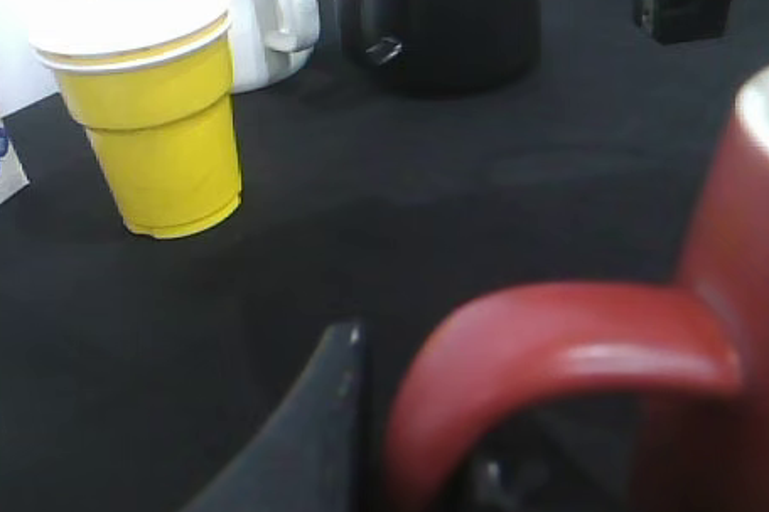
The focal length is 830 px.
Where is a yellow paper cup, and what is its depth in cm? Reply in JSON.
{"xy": [137, 56], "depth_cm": 27.7}
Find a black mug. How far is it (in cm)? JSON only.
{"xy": [440, 21], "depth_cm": 38.5}
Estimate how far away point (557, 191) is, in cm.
31.5
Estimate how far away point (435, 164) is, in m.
0.344
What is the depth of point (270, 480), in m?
0.071
